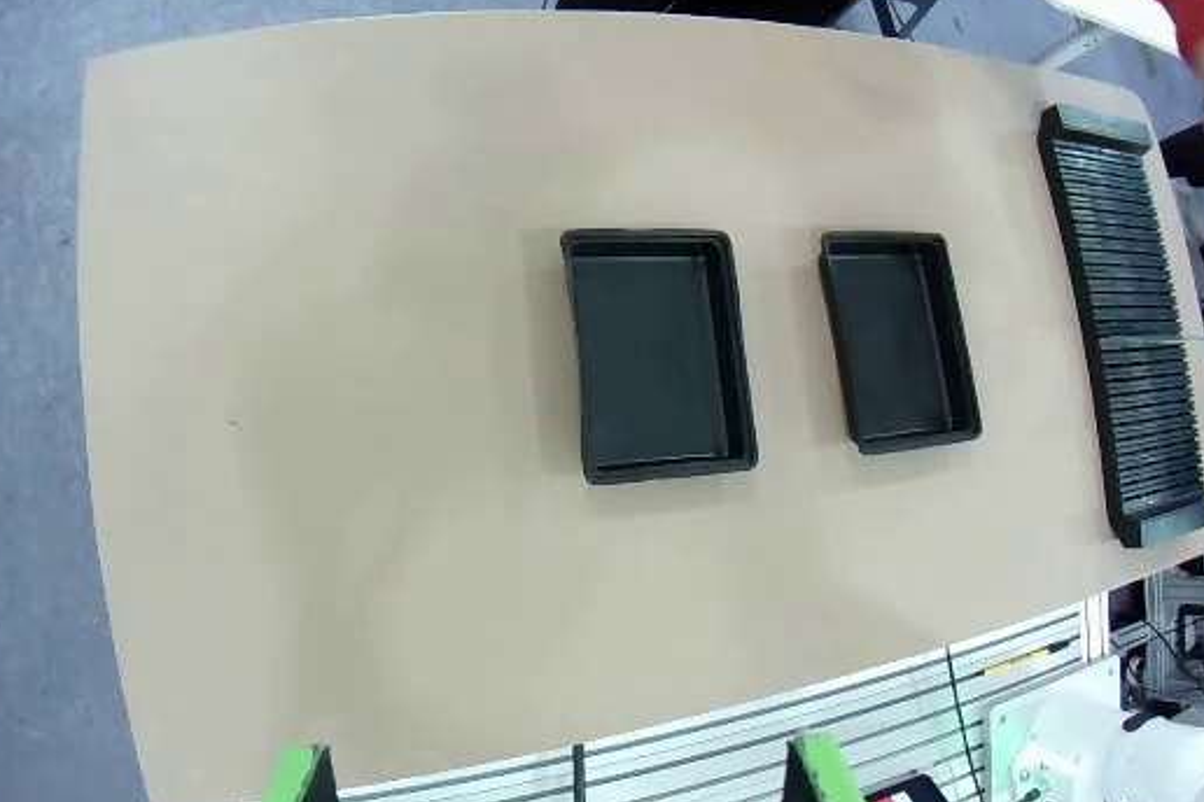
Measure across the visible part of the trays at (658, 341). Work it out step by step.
True size ≈ 19.1 cm
Endpoints: (648, 231), (671, 477)
Apparent size = √((671 - 648)² + (477 - 231)²) = 247 px
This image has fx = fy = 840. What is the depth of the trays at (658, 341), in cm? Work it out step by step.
Distance = focal length × true size / apparent size = 840 × 19.1 / 247 = 65.0 cm
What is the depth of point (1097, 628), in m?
0.929
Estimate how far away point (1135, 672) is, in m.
1.847
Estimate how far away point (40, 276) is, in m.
1.296
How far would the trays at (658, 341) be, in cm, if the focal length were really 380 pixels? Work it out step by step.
Distance = focal length × true size / apparent size = 380 × 19.1 / 247 = 29.4 cm
